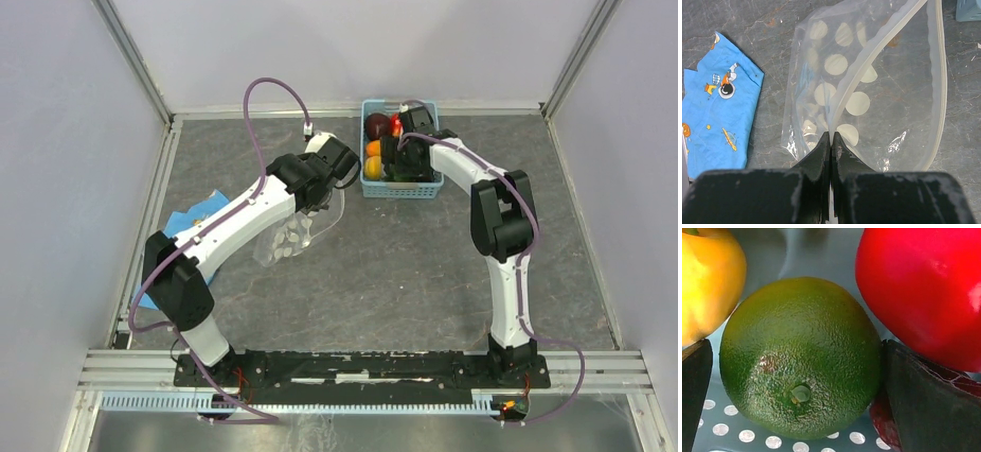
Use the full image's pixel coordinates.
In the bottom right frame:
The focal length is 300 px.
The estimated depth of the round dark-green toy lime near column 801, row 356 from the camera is 11.3 cm.
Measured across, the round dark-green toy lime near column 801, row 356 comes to 6.9 cm.
